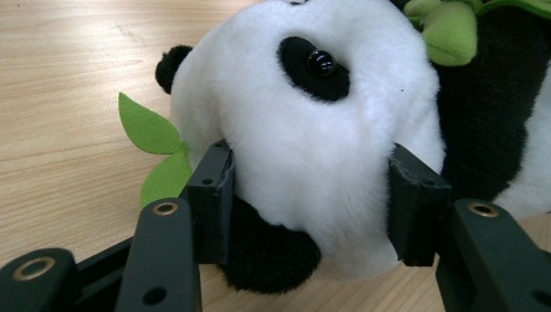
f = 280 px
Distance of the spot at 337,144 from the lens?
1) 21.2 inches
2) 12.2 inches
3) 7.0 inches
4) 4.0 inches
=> 4) 4.0 inches
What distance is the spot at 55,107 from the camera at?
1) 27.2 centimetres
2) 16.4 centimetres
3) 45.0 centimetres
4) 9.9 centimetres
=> 2) 16.4 centimetres
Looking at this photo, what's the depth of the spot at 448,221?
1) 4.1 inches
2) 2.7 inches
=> 2) 2.7 inches
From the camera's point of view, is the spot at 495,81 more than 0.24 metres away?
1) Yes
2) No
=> 2) No
